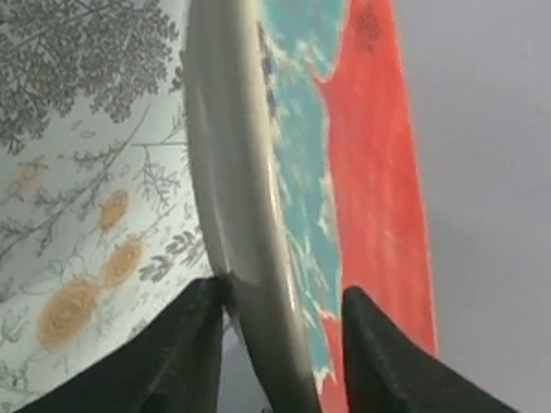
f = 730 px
**Question:** How far apart, point to point, are the surface at (223, 100) and the surface at (522, 168)?
1: 16.4 inches
2: 7.9 inches
3: 34.2 inches
**Answer:** 1: 16.4 inches

**Question:** How far does the camera sit from the surface at (522, 168)?
1: 70.5 inches
2: 134.5 inches
3: 19.4 inches
4: 37.0 inches
**Answer:** 3: 19.4 inches

**Question:** which of the surface at (489, 283) and the surface at (227, 209) does the camera see from farther away
1: the surface at (489, 283)
2: the surface at (227, 209)
**Answer:** 1: the surface at (489, 283)

**Question:** Is distance camera to the surface at (21, 159) smaller than 6 inches?
1: No
2: Yes
**Answer:** 1: No

**Question:** Depth of the surface at (308, 389) from the viewer?
1: 20.2 inches
2: 10.0 inches
3: 4.9 inches
4: 41.0 inches
**Answer:** 3: 4.9 inches

**Question:** At what distance from the camera does the surface at (223, 100) appear?
1: 15.2 inches
2: 4.6 inches
3: 8.3 inches
**Answer:** 2: 4.6 inches

**Question:** Range to the surface at (115, 146)?
1: 13.1 inches
2: 8.3 inches
**Answer:** 1: 13.1 inches

